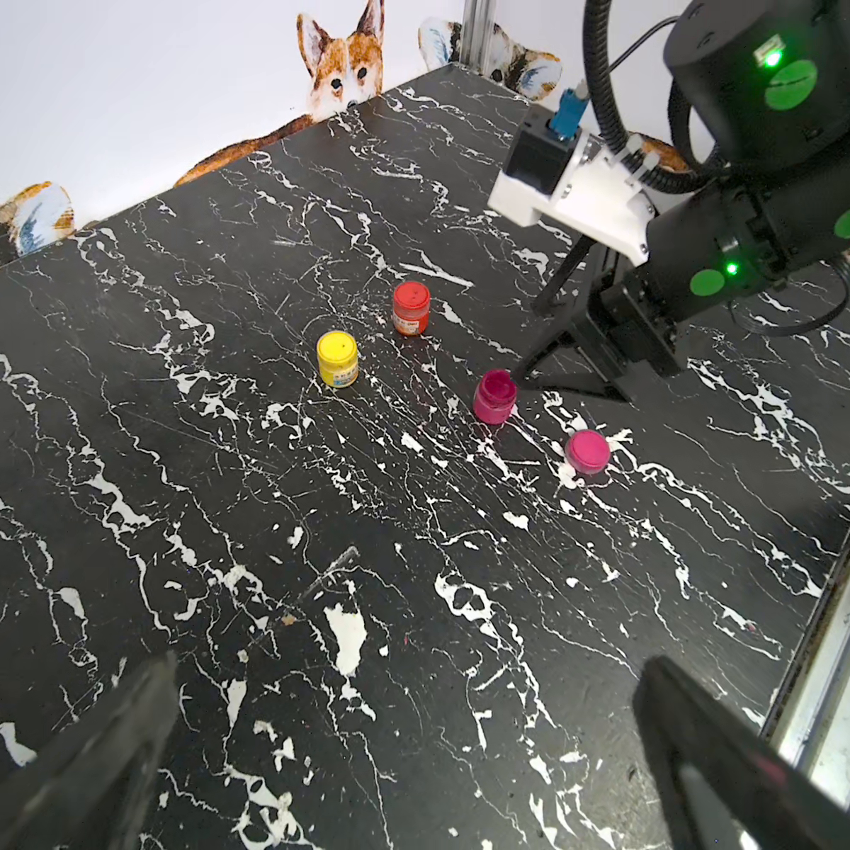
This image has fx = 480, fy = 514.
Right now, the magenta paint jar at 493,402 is 0.302 meters from the gripper tips.
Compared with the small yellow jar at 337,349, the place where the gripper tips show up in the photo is lower.
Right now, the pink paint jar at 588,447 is 0.324 meters from the gripper tips.
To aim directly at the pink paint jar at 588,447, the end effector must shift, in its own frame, down.
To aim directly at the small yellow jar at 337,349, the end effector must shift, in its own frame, down.
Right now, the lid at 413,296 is 0.362 meters from the gripper tips.
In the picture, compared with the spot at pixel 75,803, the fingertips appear higher.
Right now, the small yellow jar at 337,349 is 0.318 meters from the gripper tips.
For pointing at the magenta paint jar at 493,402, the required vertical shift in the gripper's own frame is down.
